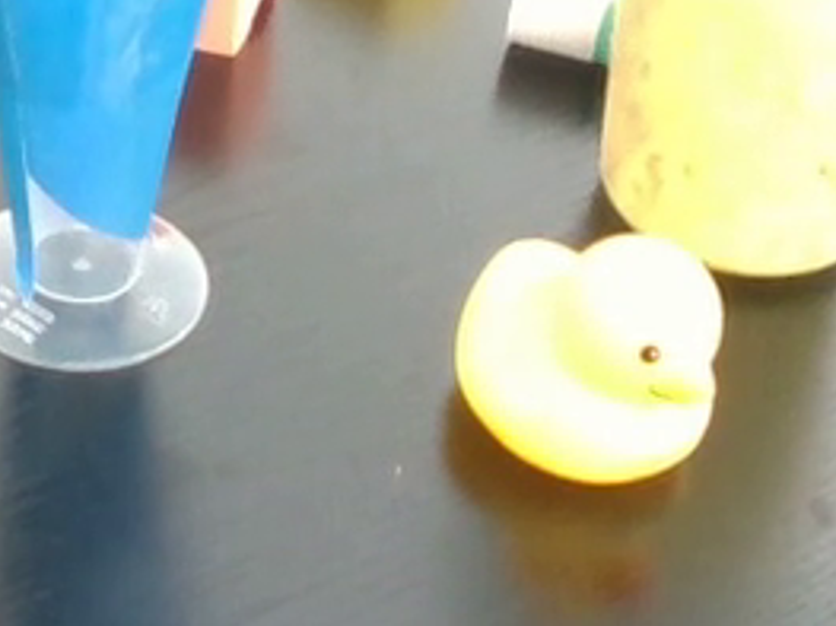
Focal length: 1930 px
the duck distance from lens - 352 millimeters
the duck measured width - 49 millimeters
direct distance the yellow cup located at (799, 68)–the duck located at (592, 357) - 78 millimeters
